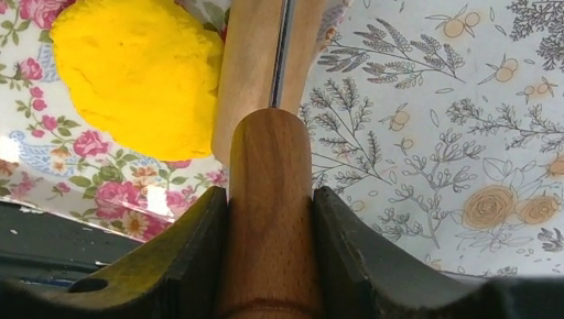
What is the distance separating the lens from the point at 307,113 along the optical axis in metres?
0.283

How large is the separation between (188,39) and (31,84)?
9.1 centimetres

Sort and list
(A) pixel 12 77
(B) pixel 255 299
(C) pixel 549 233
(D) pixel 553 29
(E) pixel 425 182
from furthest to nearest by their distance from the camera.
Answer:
(C) pixel 549 233 → (E) pixel 425 182 → (D) pixel 553 29 → (A) pixel 12 77 → (B) pixel 255 299

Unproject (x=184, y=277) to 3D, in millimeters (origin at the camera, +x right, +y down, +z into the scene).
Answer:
(-16, 20, 80)

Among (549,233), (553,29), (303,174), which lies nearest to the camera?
(303,174)

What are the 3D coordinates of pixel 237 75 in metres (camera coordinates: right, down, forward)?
(-0.020, -0.038, 0.212)

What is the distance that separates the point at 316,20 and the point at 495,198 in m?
0.213

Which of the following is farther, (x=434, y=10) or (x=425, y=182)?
(x=425, y=182)

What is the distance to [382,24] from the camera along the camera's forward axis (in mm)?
258

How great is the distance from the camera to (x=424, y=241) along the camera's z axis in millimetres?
353

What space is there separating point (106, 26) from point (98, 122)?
5.5cm

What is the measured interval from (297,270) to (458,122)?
0.736 ft

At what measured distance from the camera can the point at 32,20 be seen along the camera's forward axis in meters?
0.228

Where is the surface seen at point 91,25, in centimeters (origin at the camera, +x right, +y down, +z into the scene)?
(-8.8, -6.2, 21.5)

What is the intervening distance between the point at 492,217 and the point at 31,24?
1.049 feet

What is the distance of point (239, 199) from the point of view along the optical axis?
12.7 cm

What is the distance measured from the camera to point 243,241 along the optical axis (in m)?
0.114

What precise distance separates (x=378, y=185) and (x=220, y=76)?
14.1 cm

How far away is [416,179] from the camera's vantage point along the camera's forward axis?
0.321 m

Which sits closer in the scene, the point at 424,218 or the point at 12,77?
the point at 12,77

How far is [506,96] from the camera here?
0.962 feet

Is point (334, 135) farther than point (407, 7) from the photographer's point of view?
Yes

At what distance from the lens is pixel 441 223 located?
345 mm
